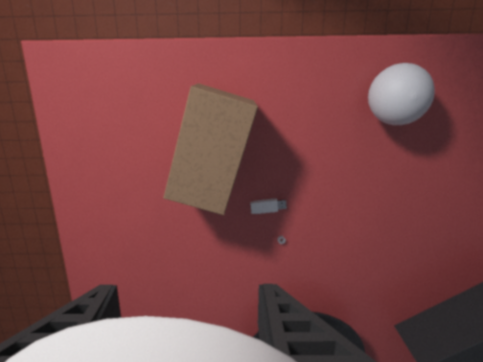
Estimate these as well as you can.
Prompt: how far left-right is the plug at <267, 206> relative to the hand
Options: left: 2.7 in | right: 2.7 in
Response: right: 2.7 in

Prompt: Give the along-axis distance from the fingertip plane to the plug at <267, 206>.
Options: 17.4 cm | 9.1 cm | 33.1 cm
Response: 33.1 cm

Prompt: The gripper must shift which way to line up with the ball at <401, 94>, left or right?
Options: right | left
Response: right

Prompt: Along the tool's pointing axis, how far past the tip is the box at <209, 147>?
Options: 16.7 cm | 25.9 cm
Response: 25.9 cm

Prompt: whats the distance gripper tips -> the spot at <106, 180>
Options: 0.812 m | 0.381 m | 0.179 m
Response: 0.381 m

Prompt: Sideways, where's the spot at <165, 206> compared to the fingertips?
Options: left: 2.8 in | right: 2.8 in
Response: left: 2.8 in

